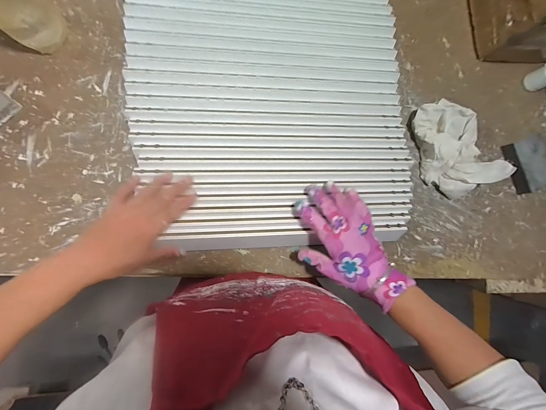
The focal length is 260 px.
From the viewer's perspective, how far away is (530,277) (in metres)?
0.502

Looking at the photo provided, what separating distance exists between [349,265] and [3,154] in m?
0.524

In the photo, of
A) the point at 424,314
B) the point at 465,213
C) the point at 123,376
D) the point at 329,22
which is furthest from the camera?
the point at 465,213

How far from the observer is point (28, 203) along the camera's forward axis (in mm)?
376

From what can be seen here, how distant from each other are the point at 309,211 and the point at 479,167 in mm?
325

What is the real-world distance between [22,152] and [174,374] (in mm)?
416

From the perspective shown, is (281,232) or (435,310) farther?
(281,232)

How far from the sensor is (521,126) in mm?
531

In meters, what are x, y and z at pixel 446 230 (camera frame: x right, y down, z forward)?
(0.323, 0.047, 0.478)

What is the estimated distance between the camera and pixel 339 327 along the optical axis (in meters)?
0.216

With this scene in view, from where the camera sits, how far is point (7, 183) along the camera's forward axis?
37.3cm

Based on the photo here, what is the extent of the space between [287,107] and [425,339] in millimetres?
364

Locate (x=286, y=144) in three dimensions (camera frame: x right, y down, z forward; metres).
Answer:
(0.022, -0.099, 0.417)

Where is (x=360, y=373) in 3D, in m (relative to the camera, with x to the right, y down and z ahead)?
(0.067, 0.128, 0.195)

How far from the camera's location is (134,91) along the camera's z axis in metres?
0.373

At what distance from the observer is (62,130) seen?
387mm

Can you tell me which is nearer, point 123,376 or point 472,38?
point 123,376

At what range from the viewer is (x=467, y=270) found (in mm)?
480

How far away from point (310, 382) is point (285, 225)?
0.237 m

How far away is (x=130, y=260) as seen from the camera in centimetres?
31.4

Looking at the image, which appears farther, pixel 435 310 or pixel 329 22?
pixel 329 22

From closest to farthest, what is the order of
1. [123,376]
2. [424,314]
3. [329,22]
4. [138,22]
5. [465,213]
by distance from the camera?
[123,376], [424,314], [138,22], [329,22], [465,213]

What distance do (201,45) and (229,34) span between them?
4.7cm
